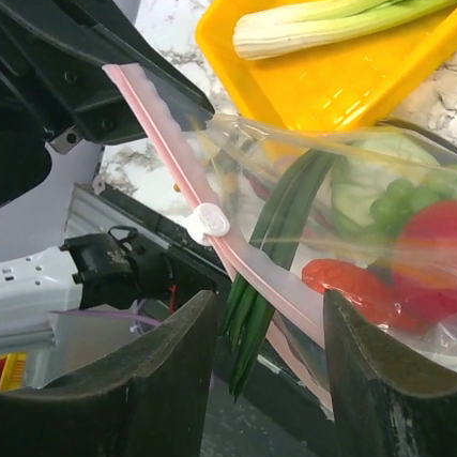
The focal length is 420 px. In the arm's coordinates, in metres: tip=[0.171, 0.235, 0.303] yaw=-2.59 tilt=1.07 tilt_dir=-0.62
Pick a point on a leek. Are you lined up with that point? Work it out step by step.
Leek: at (286, 29)
Where the gripper would land if it went straight down: (297, 295)
Error right in the image: about -0.155 m
Error up in the image: about 0.269 m
Image right, in the arm's axes = (cos(yaw), sin(yaw)) = (cos(-2.59), sin(-2.59)) = (-0.852, -0.524)
Image up, in the arm's axes = (-sin(yaw), cos(yaw)) = (0.524, -0.852)
Move = error right * image right + error up * image up = -0.155 * (-0.852, -0.524) + 0.269 * (0.524, -0.852) = (0.273, -0.148) m
Goal = tip + move = (0.171, 0.235) + (0.273, -0.148) = (0.444, 0.087) m
Distance to move = sqrt(0.273^2 + (-0.148)^2) = 0.311 m
Lined up (within 0.02 m)? 0.311 >= 0.02, so no
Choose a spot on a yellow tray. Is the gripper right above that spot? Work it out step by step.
Yellow tray: at (343, 86)
Where the gripper would land if it went straight down: (297, 295)
Error right in the image: about -0.111 m, ignoring height (the point only appears right of the landing spot because of the viewpoint)
Error up in the image: about 0.210 m
Image right, in the arm's axes = (cos(yaw), sin(yaw)) = (cos(-2.59), sin(-2.59)) = (-0.852, -0.524)
Image up, in the arm's axes = (-sin(yaw), cos(yaw)) = (0.524, -0.852)
Move = error right * image right + error up * image up = -0.111 * (-0.852, -0.524) + 0.210 * (0.524, -0.852) = (0.205, -0.121) m
Goal = tip + move = (0.171, 0.235) + (0.205, -0.121) = (0.376, 0.114) m
Distance to move = sqrt(0.205^2 + (-0.121)^2) = 0.238 m
Lined up (within 0.02 m)? 0.238 >= 0.02, so no
